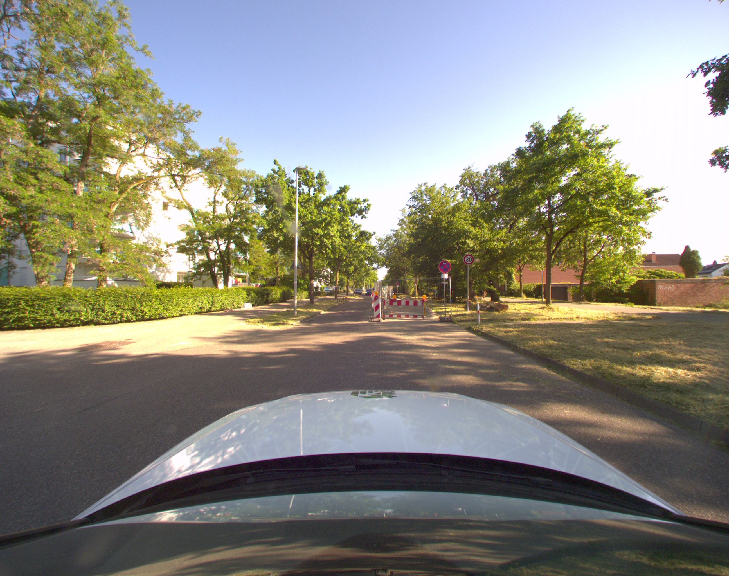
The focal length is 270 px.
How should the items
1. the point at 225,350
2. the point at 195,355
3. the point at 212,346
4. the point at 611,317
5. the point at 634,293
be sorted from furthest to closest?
the point at 634,293, the point at 611,317, the point at 212,346, the point at 225,350, the point at 195,355

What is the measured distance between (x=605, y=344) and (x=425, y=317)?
8.57 metres

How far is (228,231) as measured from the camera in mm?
24675

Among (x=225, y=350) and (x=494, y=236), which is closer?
(x=225, y=350)

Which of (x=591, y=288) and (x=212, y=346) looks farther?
(x=591, y=288)

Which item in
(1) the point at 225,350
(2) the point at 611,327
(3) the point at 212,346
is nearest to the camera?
(1) the point at 225,350

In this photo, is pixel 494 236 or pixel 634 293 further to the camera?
pixel 634 293

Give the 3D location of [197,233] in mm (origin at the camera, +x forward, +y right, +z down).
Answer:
(23206, -14674, -4406)

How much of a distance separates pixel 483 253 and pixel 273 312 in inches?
613

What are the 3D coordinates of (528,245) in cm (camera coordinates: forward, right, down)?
(1685, 981, -246)

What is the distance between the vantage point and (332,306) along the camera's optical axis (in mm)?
23523

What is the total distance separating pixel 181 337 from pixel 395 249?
39693 mm

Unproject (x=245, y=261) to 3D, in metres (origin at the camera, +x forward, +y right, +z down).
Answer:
(27.44, -12.47, -2.41)

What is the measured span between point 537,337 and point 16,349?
1436cm

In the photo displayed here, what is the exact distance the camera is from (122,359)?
6595 mm

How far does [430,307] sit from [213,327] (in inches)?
539

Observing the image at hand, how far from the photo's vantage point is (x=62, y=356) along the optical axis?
692 cm

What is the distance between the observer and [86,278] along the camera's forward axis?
84.2 ft

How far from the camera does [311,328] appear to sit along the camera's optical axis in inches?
449

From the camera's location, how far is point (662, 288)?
21.6 meters

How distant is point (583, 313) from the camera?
13519 millimetres

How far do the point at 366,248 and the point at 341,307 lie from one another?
13.2 m

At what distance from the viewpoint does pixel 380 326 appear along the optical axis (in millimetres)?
10959
